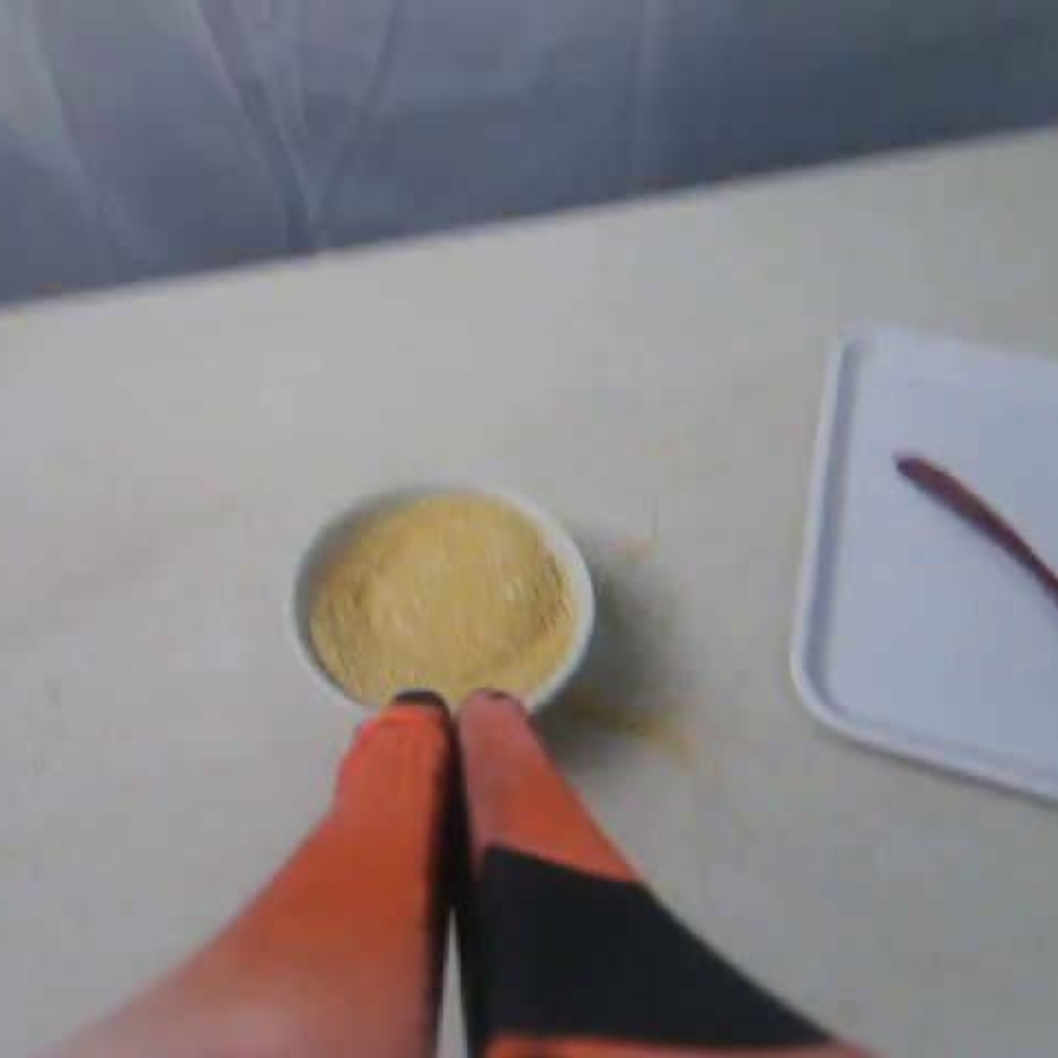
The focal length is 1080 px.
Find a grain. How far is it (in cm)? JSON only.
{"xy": [441, 596], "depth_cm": 45.5}
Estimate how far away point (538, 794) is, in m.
0.09
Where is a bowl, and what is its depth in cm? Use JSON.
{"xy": [349, 519], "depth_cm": 47.3}
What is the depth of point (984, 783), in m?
0.44
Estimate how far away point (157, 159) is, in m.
0.74
